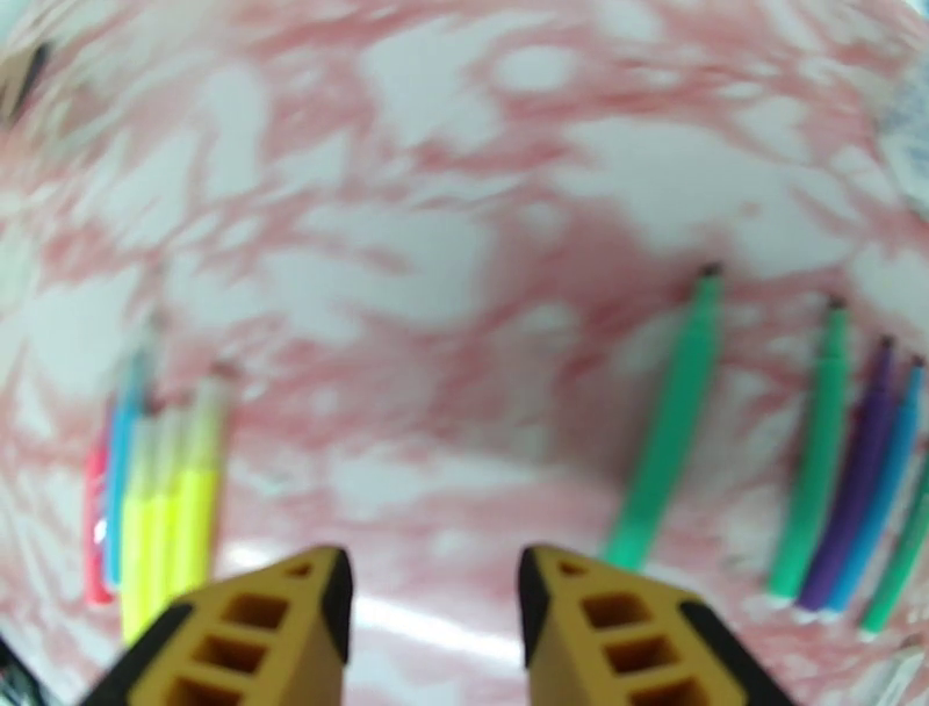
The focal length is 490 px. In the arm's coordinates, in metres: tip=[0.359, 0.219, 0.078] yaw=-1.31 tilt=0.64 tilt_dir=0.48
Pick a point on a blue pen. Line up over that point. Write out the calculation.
Blue pen: pixel (137, 376)
Going straight down, the gripper lands at: (480, 506)
Offset right in the picture ≈ -0.149 m
Offset up in the picture ≈ 0.046 m
Picture right, in the arm's axes = (cos(yaw), sin(yaw)) = (cos(-1.31), sin(-1.31)) = (0.258, -0.966)
Picture up, in the arm's axes = (-sin(yaw), cos(yaw)) = (0.966, 0.258)
Move = offset right × picture right + offset up × picture up = -0.149 × (0.258, -0.966) + 0.046 × (0.966, 0.258) = (0.006, 0.156) m
Goal = tip + move = (0.359, 0.219) + (0.006, 0.156) = (0.365, 0.375) m
Length of the move = √(0.006² + 0.156²) = 0.156 m
Lined up before the move (within 0.02 m)? 0.156 ≥ 0.02, so no
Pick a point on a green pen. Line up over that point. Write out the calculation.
Green pen: pixel (660, 467)
Going straight down, the gripper lands at: (480, 506)
Offset right in the picture ≈ 0.062 m
Offset up in the picture ≈ 0.011 m
Picture right, in the arm's axes = (cos(yaw), sin(yaw)) = (cos(-1.31), sin(-1.31)) = (0.258, -0.966)
Picture up, in the arm's axes = (-sin(yaw), cos(yaw)) = (0.966, 0.258)
Move = offset right × picture right + offset up × picture up = 0.062 × (0.258, -0.966) + 0.011 × (0.966, 0.258) = (0.027, -0.057) m
Goal = tip + move = (0.359, 0.219) + (0.027, -0.057) = (0.386, 0.162) m
Length of the move = √(0.027² + (-0.057)²) = 0.063 m
Lined up before the move (within 0.02 m)? 0.063 ≥ 0.02, so no
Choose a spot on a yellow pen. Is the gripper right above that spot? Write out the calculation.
Yellow pen: pixel (197, 478)
Going straight down, the gripper lands at: (480, 506)
Offset right in the picture ≈ -0.108 m
Offset up in the picture ≈ 0.005 m
Picture right, in the arm's axes = (cos(yaw), sin(yaw)) = (cos(-1.31), sin(-1.31)) = (0.258, -0.966)
Picture up, in the arm's axes = (-sin(yaw), cos(yaw)) = (0.966, 0.258)
Move = offset right × picture right + offset up × picture up = -0.108 × (0.258, -0.966) + 0.005 × (0.966, 0.258) = (-0.023, 0.106) m
Goal = tip + move = (0.359, 0.219) + (-0.023, 0.106) = (0.336, 0.325) m
Length of the move = √((-0.023)² + 0.106²) = 0.108 m
Lined up (within 0.02 m)? 0.108 ≥ 0.02, so no
